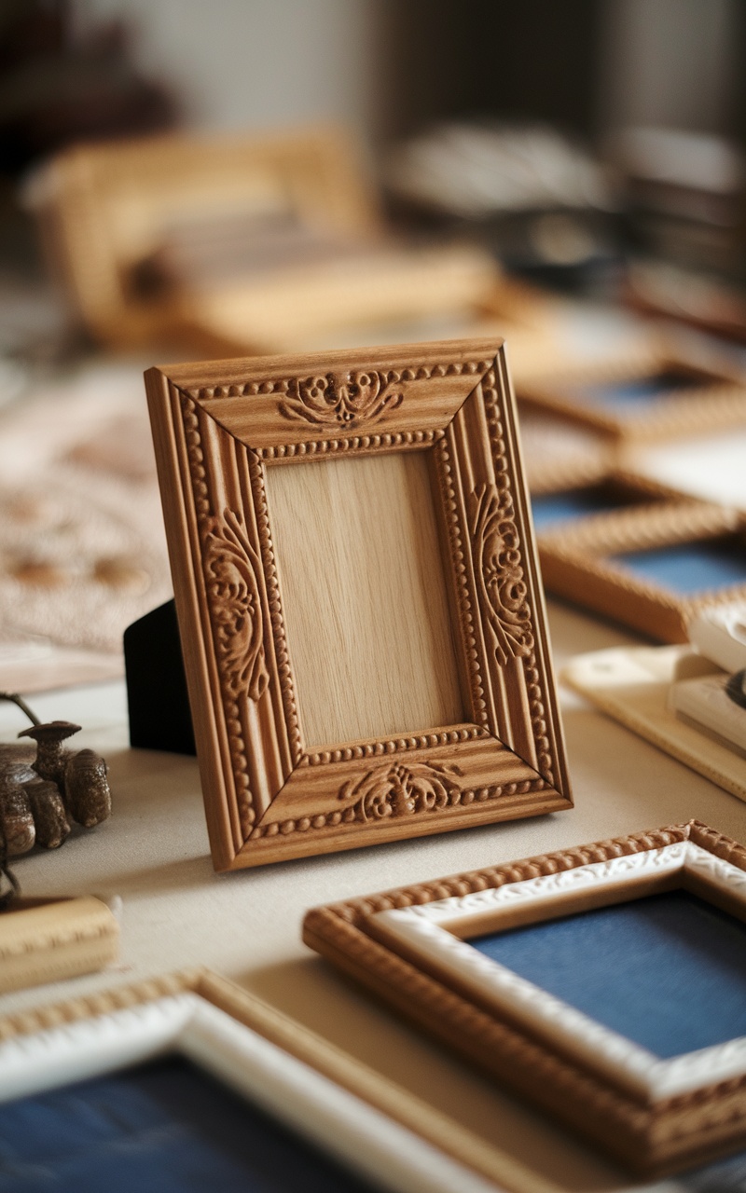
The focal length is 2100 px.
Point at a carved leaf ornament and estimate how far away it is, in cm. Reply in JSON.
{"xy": [499, 575], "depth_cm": 76.4}
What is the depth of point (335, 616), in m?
0.75
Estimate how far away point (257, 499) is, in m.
0.73
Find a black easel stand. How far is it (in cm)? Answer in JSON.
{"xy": [158, 684], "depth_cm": 81.3}
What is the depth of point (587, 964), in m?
0.66
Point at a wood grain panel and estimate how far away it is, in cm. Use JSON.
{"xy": [365, 597], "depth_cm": 75.3}
